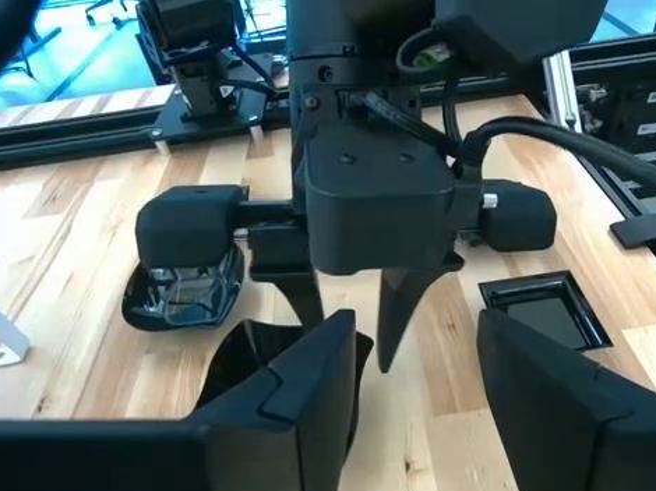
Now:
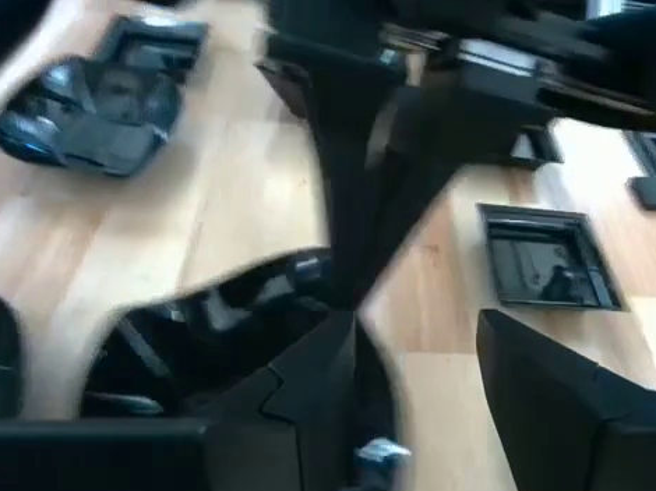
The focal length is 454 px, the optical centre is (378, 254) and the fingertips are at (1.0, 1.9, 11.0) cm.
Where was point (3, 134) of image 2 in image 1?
[129, 314]
